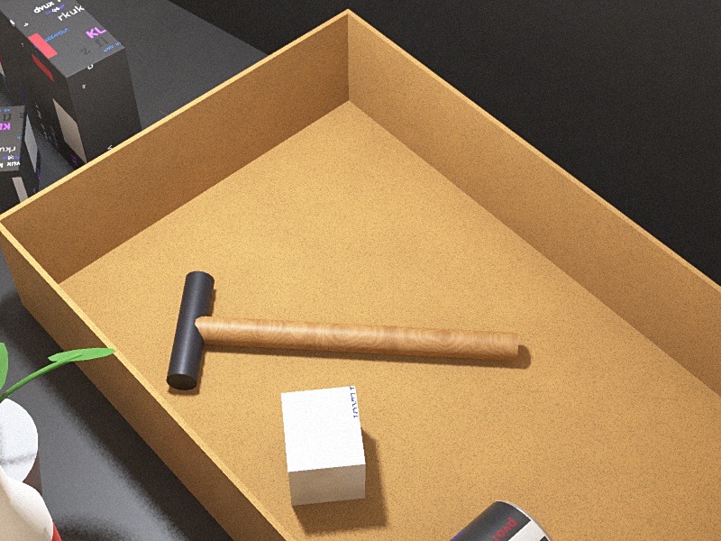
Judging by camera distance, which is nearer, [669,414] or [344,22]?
[669,414]

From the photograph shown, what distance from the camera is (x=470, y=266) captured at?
3.722ft

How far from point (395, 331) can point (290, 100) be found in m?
0.278

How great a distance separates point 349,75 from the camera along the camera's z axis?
1.238m

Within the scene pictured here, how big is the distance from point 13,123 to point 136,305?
0.701ft

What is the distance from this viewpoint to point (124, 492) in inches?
39.22

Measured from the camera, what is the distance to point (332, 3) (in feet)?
4.682

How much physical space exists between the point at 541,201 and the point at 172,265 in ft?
1.136

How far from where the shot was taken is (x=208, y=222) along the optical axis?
1167mm

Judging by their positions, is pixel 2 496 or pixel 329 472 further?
pixel 329 472

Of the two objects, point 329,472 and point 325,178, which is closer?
point 329,472

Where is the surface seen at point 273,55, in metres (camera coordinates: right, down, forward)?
(-0.082, -0.202, 1.138)

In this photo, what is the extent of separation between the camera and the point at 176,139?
3.645 ft

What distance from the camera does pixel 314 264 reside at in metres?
1.136

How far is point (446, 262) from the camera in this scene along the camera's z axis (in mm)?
1137

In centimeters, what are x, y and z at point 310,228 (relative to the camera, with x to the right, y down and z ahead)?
(-4.8, -4.0, 116.2)

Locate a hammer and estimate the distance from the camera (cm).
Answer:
[313,336], 105.8 cm

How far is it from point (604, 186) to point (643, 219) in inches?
2.23
